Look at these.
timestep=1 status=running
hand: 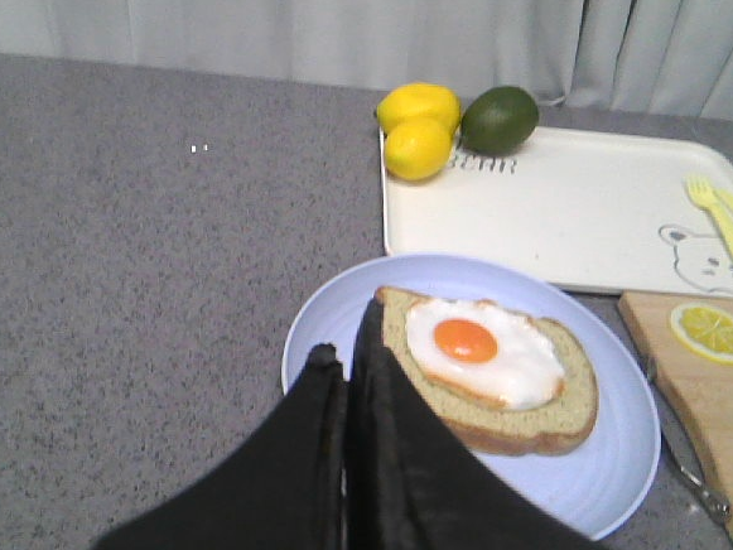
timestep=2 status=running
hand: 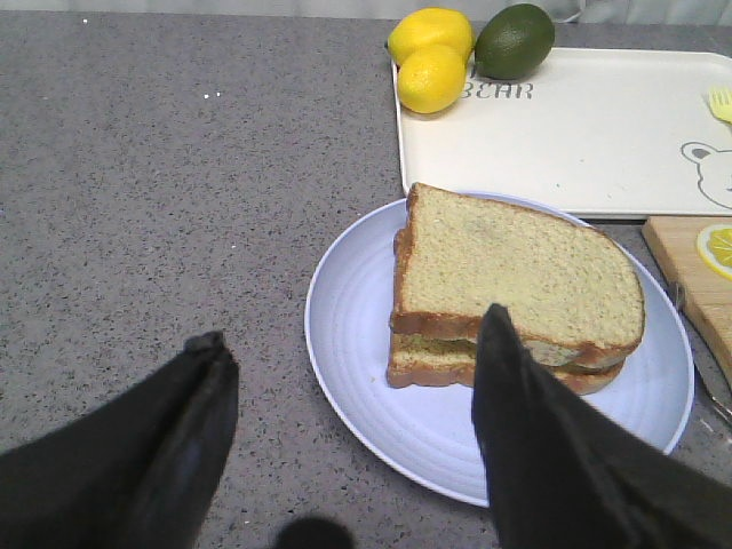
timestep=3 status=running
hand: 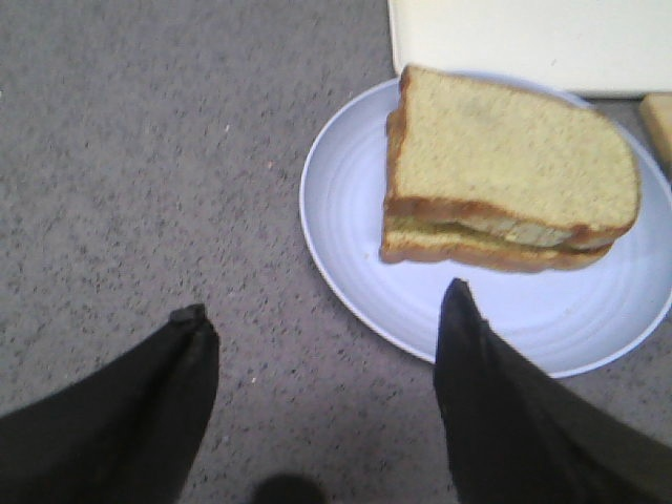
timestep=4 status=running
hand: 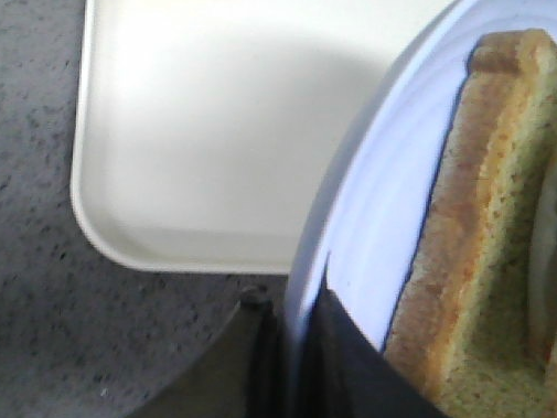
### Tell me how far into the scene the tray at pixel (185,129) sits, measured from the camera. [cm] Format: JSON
{"result_cm": 26.5}

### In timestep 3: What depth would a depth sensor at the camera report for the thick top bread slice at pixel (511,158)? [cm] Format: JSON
{"result_cm": 29.0}

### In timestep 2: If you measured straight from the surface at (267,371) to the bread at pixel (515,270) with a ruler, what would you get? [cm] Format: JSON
{"result_cm": 15.9}

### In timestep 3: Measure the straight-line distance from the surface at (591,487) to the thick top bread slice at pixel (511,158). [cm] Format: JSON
{"result_cm": 24.5}

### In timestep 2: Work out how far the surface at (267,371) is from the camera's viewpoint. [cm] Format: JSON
{"result_cm": 34.0}

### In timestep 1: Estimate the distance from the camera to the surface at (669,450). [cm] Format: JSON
{"result_cm": 38.9}

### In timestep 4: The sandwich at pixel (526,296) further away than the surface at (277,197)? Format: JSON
{"result": false}

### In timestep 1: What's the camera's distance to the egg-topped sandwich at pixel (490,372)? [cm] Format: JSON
{"result_cm": 37.6}

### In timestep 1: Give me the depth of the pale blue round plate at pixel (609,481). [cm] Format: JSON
{"result_cm": 35.7}

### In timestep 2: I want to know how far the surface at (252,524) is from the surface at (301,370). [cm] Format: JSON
{"result_cm": 8.9}

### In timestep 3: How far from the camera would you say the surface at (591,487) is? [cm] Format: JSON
{"result_cm": 6.5}

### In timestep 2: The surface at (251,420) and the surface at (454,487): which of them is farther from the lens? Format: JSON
{"result": "surface at (251,420)"}

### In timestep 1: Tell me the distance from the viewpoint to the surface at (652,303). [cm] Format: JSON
{"result_cm": 47.0}

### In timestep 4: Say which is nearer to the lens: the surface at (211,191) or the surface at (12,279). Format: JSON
{"result": "surface at (12,279)"}

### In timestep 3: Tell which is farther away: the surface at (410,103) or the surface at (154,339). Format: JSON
{"result": "surface at (410,103)"}

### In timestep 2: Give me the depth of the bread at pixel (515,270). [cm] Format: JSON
{"result_cm": 32.2}

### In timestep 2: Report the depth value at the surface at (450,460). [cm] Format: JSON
{"result_cm": 29.8}

